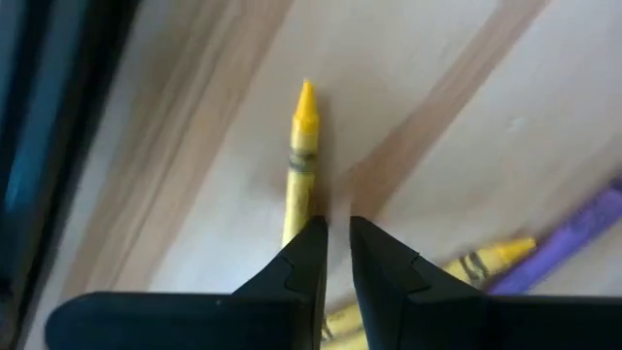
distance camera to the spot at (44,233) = 11.2 centimetres
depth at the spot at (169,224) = 11.4 centimetres
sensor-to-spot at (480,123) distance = 9.5 centimetres
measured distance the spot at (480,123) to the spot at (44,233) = 15.3 centimetres
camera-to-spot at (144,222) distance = 11.5 centimetres
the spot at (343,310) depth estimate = 12.3 centimetres
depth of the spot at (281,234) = 11.3 centimetres
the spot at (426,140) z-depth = 9.8 centimetres
